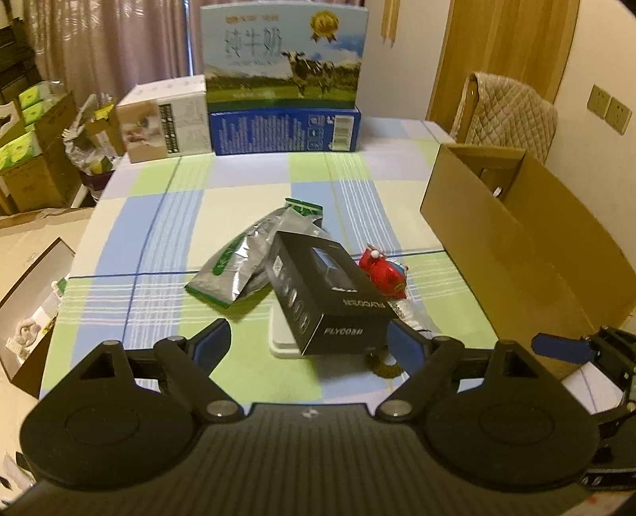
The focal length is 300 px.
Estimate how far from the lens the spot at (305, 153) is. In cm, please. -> 55.5
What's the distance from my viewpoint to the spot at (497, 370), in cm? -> 6.9
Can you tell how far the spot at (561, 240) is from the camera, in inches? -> 14.5
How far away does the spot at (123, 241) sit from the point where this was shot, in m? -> 0.381
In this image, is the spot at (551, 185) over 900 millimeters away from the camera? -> no
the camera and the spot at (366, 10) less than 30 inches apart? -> yes
